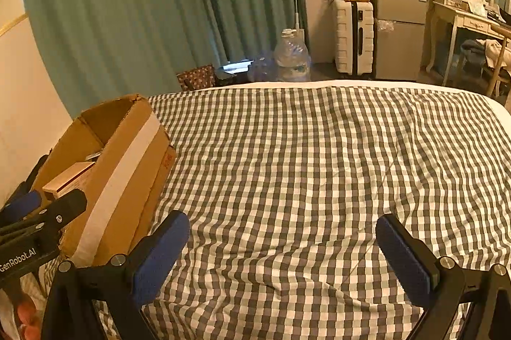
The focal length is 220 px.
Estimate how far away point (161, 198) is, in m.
0.338
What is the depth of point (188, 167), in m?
0.380
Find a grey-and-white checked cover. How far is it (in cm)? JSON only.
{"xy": [280, 282], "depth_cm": 22.0}
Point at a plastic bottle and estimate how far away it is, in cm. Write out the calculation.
Location: (290, 53)
Opposite edges: (273, 55), (309, 55)
Size in the image = 309 - 273 = 36 px
True size ≈ 25.3 cm
Depth = focal length * true size / size in the image = 220 * 25.3 / 36 = 154.6 cm
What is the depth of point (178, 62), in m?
1.518
